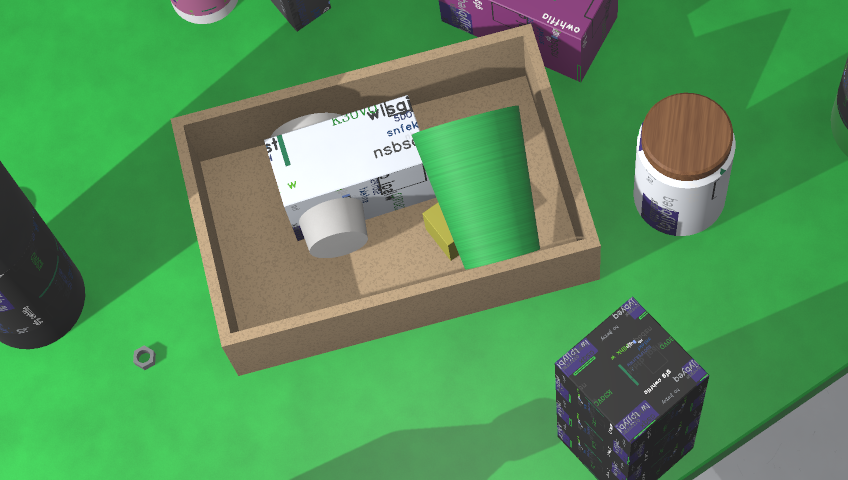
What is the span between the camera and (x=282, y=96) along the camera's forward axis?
1483mm

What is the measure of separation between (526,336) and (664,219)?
143mm

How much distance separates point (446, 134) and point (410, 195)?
121 millimetres

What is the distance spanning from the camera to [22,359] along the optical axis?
1.50 metres

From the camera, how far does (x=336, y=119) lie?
4.815 feet

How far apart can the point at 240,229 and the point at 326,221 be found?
101 millimetres

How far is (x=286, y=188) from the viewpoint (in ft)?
4.75

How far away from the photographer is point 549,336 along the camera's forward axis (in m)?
1.47

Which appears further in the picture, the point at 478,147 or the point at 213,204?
the point at 213,204

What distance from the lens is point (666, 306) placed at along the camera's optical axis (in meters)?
1.47

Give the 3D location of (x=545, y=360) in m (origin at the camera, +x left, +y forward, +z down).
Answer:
(-0.096, 1.463, 0.095)

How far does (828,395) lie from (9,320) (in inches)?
40.74

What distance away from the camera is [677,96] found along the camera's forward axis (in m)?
1.40

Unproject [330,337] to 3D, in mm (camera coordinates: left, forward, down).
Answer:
(73, 1450, 77)

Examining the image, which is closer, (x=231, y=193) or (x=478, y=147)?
(x=478, y=147)

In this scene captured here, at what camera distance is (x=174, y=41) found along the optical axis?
5.231 feet
